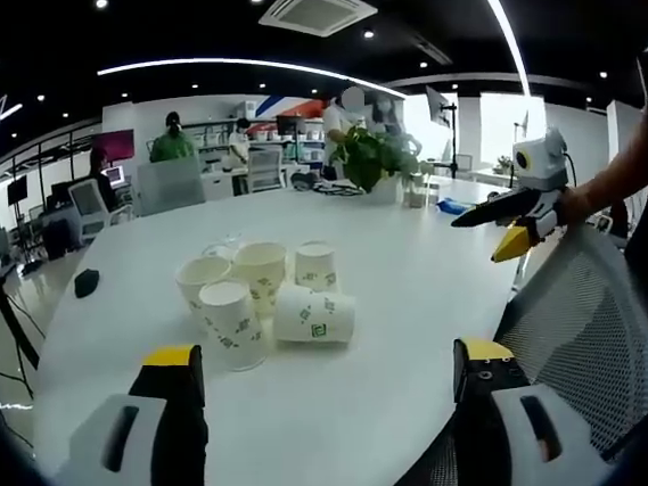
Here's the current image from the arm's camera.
The scene depth at the point at [197, 211] is nine hundred thirty-two millimetres.
Seen from the camera, the point at [395, 239] lies further off than the white table at pixel [390, 266] by about one hundred twenty-nine millimetres.
A straight line from the white table at pixel [390, 266] to the potted plant at pixel [371, 157] would be four hundred ninety-three millimetres long.
The distance between the lens and the potted plant at pixel [371, 157] is seven hundred ninety-two millimetres.
